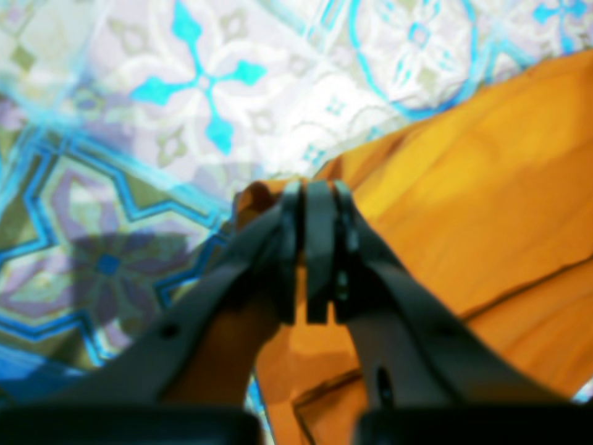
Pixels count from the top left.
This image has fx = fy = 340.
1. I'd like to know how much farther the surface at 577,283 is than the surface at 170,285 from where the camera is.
about 5.8 cm
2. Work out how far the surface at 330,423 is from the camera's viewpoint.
about 17.5 cm
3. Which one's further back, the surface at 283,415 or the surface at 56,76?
the surface at 283,415
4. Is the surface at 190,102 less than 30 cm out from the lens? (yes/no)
yes
